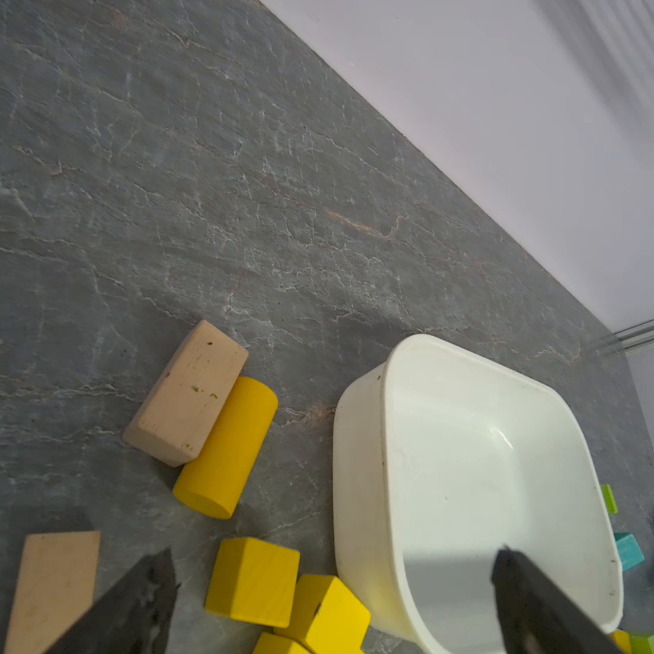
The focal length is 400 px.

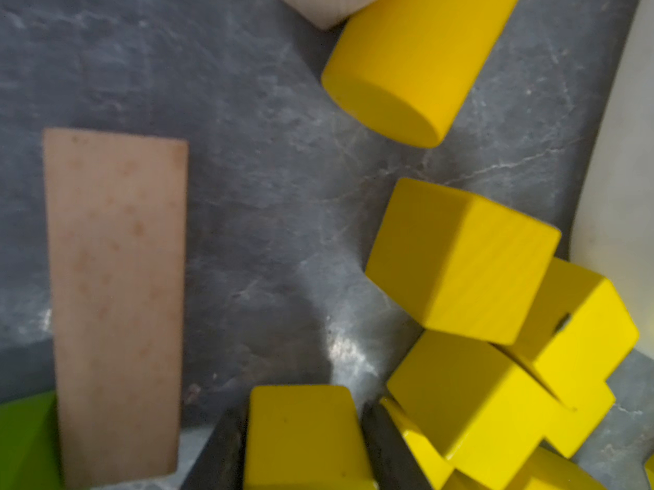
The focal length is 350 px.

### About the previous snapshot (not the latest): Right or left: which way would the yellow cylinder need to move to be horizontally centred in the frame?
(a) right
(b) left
a

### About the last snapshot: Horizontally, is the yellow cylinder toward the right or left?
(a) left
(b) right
b

